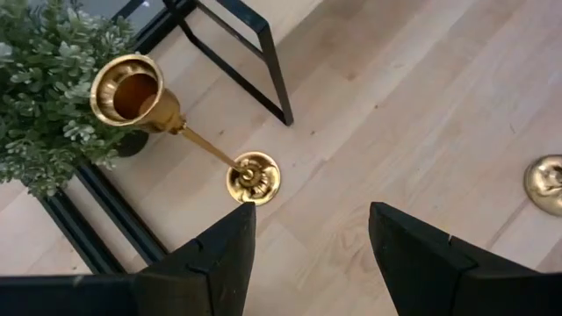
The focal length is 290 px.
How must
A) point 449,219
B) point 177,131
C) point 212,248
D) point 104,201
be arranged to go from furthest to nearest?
point 104,201
point 449,219
point 177,131
point 212,248

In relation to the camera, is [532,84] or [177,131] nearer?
[177,131]

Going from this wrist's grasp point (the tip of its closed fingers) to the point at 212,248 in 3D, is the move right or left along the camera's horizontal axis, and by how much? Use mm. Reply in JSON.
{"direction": "left", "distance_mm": 27}

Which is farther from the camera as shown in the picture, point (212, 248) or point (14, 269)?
point (14, 269)

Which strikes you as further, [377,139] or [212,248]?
[377,139]

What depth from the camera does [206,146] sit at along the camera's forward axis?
206mm

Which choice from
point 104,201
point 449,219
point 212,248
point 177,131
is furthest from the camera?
point 104,201

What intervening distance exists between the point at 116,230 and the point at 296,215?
0.231 metres

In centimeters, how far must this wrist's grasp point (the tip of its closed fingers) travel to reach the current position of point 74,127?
21.8

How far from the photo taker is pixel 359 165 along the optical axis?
34.5cm

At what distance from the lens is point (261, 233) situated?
13.58 inches

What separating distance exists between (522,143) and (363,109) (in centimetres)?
18.2

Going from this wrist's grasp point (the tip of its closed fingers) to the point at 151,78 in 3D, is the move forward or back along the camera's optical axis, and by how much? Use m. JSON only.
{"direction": "forward", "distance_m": 0.022}

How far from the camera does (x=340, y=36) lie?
1.260 feet

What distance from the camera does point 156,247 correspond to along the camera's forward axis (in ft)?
1.116

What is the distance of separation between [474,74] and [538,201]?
16.2 cm

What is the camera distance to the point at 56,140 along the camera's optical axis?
0.245 meters

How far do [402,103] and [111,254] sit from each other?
1.342 ft

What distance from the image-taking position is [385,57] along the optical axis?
0.368m

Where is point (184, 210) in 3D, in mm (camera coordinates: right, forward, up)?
(-126, 365, -64)

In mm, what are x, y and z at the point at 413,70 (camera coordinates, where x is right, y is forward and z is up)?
(165, 359, 115)

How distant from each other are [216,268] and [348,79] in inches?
13.66

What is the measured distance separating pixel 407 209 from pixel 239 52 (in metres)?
0.302

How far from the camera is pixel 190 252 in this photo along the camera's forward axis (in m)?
0.067

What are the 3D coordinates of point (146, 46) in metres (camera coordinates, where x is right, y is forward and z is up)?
(-0.201, 0.415, 0.169)

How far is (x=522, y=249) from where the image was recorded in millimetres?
301

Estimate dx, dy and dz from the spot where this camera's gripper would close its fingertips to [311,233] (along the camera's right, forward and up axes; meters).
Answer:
(0.023, 0.227, -0.068)
